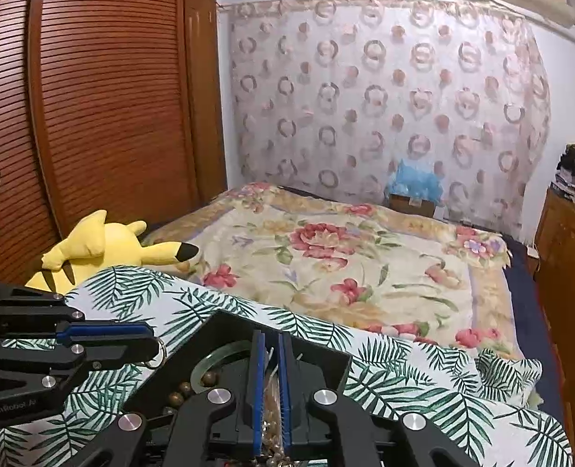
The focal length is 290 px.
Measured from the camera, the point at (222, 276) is 33.0 in away.
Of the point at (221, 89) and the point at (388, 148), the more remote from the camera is the point at (221, 89).
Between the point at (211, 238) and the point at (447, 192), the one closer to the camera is the point at (211, 238).
